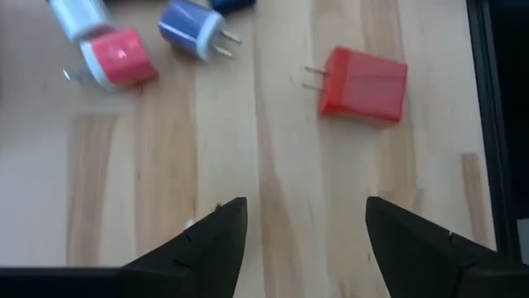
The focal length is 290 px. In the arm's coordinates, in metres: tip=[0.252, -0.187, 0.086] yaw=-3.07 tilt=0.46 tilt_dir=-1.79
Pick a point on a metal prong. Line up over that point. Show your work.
Metal prong: pixel (225, 32)
Spot straight below the gripper: (278, 196)
Error right in the picture ≈ -0.041 m
Error up in the picture ≈ 0.120 m
Picture right, in the arm's axes = (cos(yaw), sin(yaw)) = (cos(-3.07), sin(-3.07)) = (-0.997, -0.072)
Picture up, in the arm's axes = (-sin(yaw), cos(yaw)) = (0.072, -0.997)
Move = error right · picture right + error up · picture up = -0.041 · (-0.997, -0.072) + 0.120 · (0.072, -0.997) = (0.050, -0.117) m
New position = tip + move = (0.252, -0.187) + (0.050, -0.117) = (0.302, -0.304) m
Length of the move = √(0.050² + (-0.117)²) = 0.127 m
Already lined up (within 0.02 m)? 0.127 ≥ 0.02, so no
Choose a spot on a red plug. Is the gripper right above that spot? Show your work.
Red plug: pixel (363, 87)
Spot straight below the gripper: (278, 196)
Error right in the picture ≈ 0.056 m
Error up in the picture ≈ 0.075 m
Picture right, in the arm's axes = (cos(yaw), sin(yaw)) = (cos(-3.07), sin(-3.07)) = (-0.997, -0.072)
Picture up, in the arm's axes = (-sin(yaw), cos(yaw)) = (0.072, -0.997)
Move = error right · picture right + error up · picture up = 0.056 · (-0.997, -0.072) + 0.075 · (0.072, -0.997) = (-0.050, -0.079) m
New position = tip + move = (0.252, -0.187) + (-0.050, -0.079) = (0.202, -0.266) m
Length of the move = √((-0.050)² + (-0.079)²) = 0.093 m
Lined up (within 0.02 m)? 0.093 ≥ 0.02, so no
